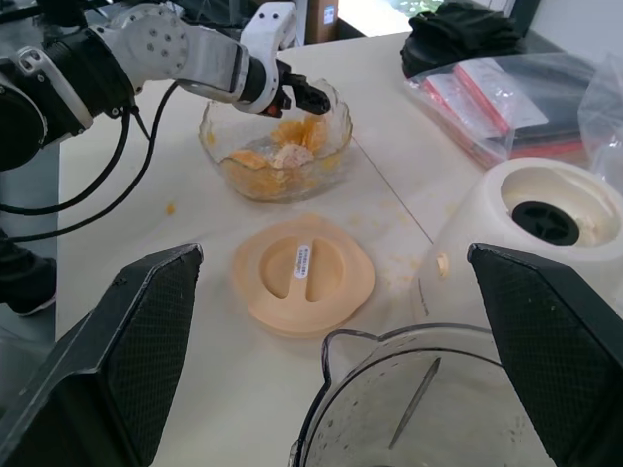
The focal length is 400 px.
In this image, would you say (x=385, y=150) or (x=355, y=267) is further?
(x=385, y=150)

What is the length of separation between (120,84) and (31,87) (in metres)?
0.056

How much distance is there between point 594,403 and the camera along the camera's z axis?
0.201ft

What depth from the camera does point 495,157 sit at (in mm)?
491

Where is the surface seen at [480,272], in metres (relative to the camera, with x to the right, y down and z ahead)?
(0.041, 0.009, 0.097)

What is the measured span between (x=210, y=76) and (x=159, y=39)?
4.9 centimetres

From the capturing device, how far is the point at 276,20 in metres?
0.373

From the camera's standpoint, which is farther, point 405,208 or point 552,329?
point 405,208

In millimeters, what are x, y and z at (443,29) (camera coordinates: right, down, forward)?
(210, -325, 626)

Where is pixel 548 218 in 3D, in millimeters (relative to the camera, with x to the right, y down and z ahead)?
(172, -11, 286)

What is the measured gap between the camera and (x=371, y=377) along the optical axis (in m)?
0.187

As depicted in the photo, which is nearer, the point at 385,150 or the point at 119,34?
the point at 119,34

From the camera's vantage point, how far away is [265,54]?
1.200 feet

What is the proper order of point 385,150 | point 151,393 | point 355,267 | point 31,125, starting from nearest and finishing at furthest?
point 151,393 → point 31,125 → point 355,267 → point 385,150

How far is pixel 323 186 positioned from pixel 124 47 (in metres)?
0.257

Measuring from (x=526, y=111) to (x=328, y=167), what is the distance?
11.42 inches

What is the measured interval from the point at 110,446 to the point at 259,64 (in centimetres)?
35.6

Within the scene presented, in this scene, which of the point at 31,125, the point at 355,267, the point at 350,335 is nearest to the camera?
the point at 350,335

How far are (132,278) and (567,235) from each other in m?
0.294

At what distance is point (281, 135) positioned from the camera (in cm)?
51.5

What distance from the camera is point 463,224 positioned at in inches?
11.57

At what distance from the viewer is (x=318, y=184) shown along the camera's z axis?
1.518 ft

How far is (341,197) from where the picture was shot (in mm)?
471
